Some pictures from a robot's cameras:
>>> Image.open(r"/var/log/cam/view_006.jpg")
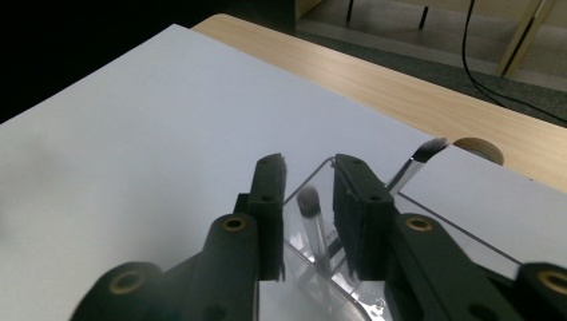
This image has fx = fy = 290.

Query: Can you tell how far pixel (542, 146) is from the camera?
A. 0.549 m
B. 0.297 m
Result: B
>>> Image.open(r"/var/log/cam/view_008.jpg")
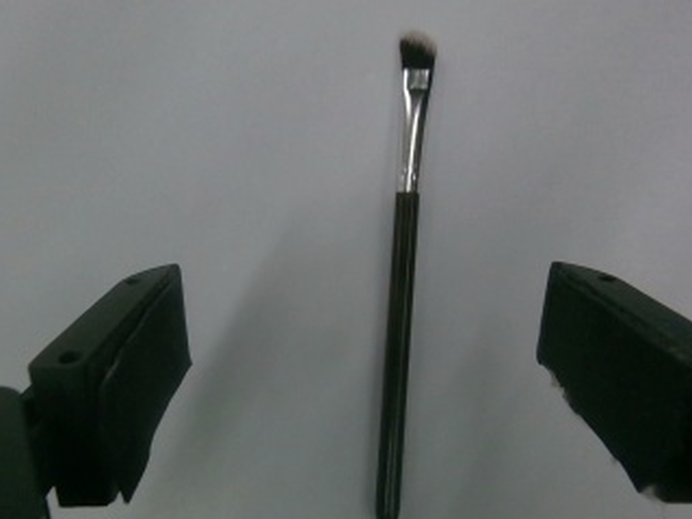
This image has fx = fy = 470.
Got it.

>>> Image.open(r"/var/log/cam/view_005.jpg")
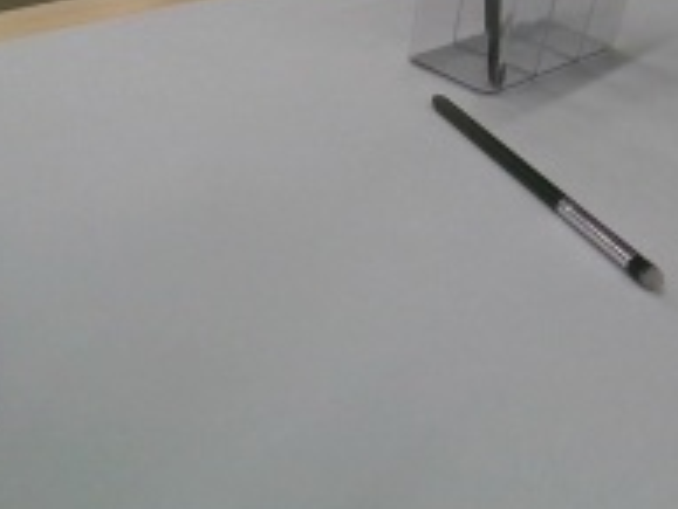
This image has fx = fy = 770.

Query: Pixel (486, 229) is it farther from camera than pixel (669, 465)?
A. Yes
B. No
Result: A
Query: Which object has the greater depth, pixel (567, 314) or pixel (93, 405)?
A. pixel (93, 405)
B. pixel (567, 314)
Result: B
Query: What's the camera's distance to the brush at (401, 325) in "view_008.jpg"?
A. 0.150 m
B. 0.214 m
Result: A
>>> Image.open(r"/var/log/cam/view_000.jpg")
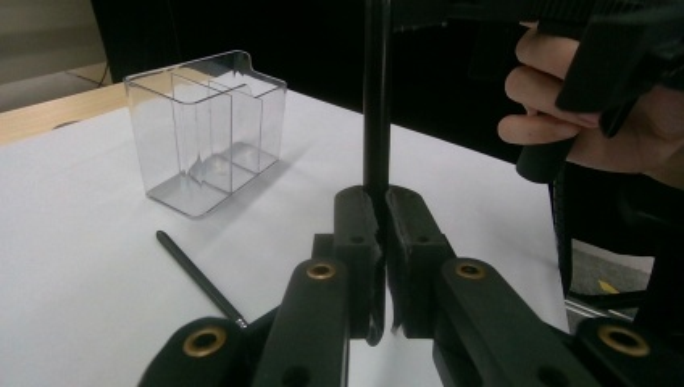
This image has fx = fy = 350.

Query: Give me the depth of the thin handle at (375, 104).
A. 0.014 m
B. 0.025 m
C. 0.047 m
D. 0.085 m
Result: D
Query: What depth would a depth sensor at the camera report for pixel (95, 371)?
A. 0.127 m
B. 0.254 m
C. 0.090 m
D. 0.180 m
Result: D
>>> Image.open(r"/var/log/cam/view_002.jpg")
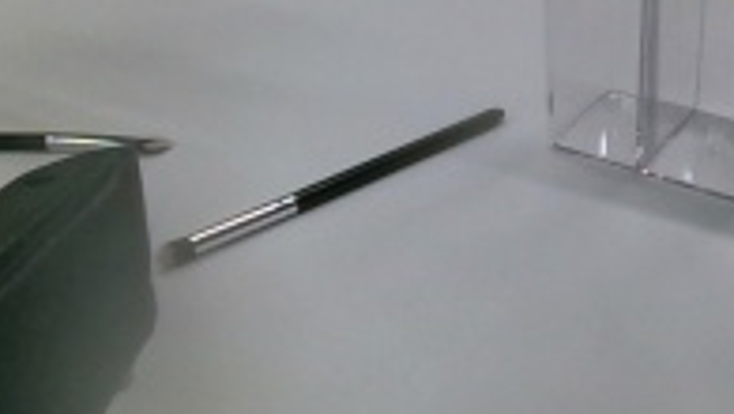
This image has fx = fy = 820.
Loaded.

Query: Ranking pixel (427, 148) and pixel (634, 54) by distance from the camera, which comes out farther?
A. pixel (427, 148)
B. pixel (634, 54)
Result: A
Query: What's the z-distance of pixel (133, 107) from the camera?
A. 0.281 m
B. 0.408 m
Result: B
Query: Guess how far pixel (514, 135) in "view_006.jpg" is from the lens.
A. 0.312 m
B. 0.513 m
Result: A
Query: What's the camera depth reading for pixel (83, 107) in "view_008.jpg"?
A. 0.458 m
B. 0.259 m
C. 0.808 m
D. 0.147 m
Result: D
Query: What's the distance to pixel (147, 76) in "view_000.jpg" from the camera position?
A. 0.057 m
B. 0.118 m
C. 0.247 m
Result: C
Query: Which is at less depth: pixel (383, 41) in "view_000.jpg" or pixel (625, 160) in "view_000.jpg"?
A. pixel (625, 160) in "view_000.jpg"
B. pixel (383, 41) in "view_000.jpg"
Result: B
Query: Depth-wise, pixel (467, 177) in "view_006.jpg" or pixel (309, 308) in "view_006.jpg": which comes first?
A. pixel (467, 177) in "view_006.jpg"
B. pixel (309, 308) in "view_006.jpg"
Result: B
